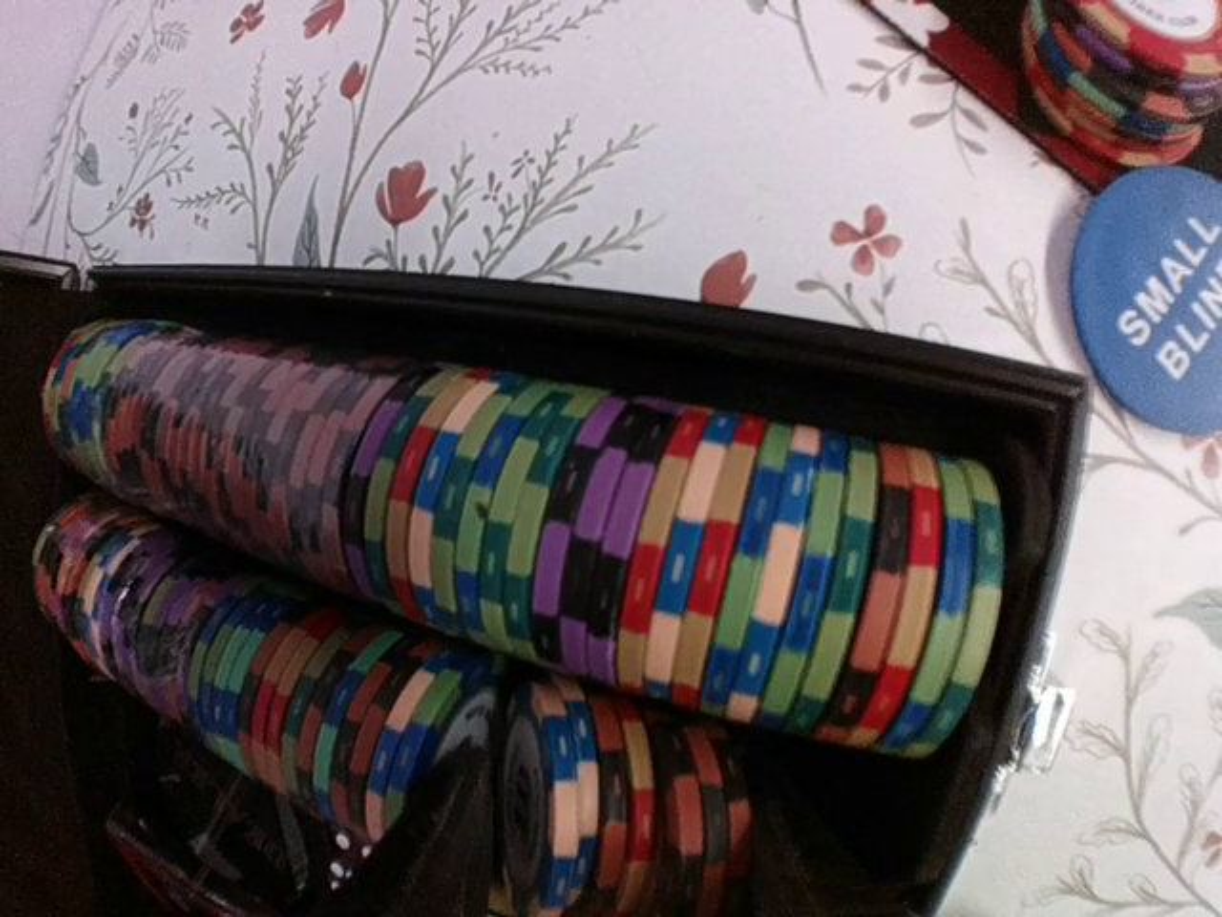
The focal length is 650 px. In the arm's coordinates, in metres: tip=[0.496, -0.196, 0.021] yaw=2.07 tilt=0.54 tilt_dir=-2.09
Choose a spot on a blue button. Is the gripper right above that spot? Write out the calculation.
Blue button: at (1148, 253)
Where the gripper would land: (607, 779)
Gap right in the picture ≈ 0.093 m
Gap up in the picture ≈ 0.086 m
Picture right, in the arm's axes = (cos(yaw), sin(yaw)) = (cos(2.07), sin(2.07)) = (-0.479, 0.878)
Picture up, in the arm's axes = (-sin(yaw), cos(yaw)) = (-0.878, -0.479)
Move = gap right × picture right + gap up × picture up = 0.093 × (-0.479, 0.878) + 0.086 × (-0.878, -0.479) = (-0.120, 0.040) m
Goal = tip + move = (0.496, -0.196) + (-0.120, 0.040) = (0.376, -0.156) m
Distance to move = √((-0.120)² + 0.040²) = 0.126 m
Lined up (within 0.02 m)? 0.126 ≥ 0.02, so no
